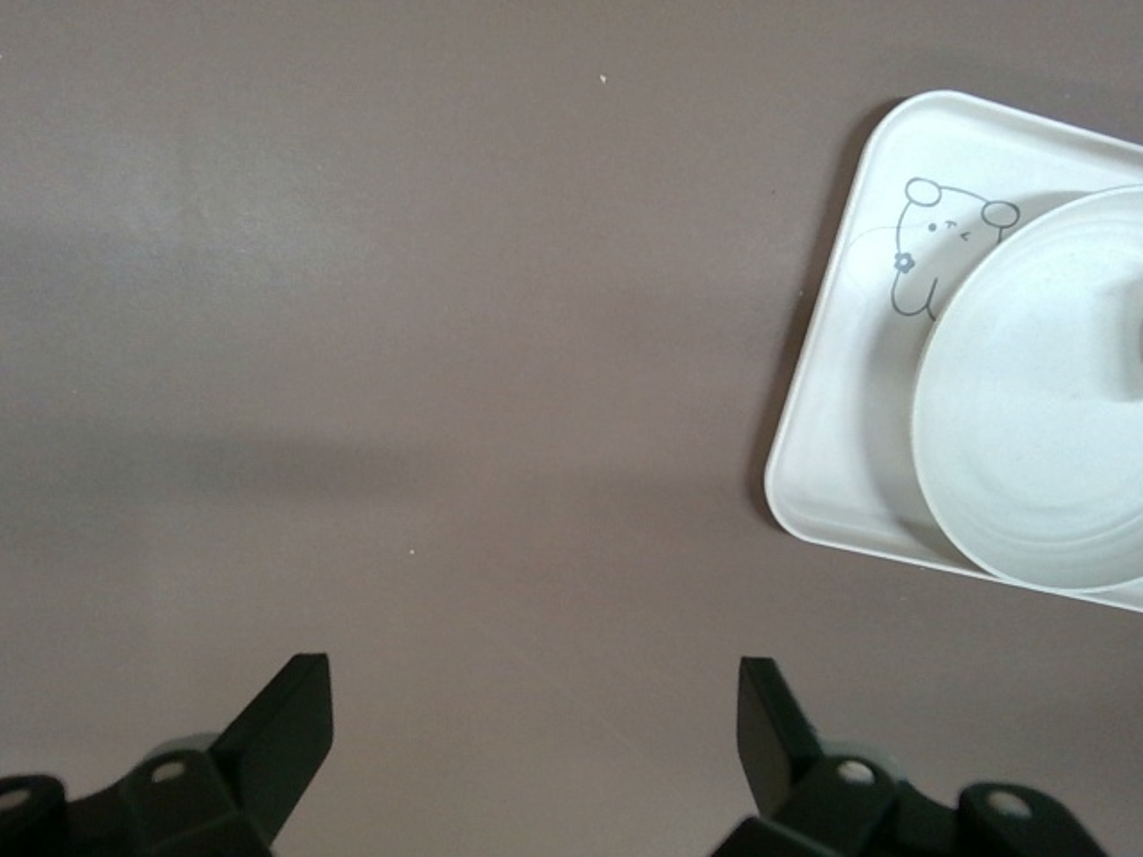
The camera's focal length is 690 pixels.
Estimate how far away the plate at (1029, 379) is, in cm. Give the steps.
Actual size ≈ 18.6 cm
Edges: (1026, 227), (1026, 582)
Size in pixels = 582 - 227 = 355 px
Depth = focal length · actual size / size in pixels = 690 · 18.6 / 355 = 36.2 cm
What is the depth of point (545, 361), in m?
0.34
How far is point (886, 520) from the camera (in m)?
0.37
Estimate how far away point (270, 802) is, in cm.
12.2
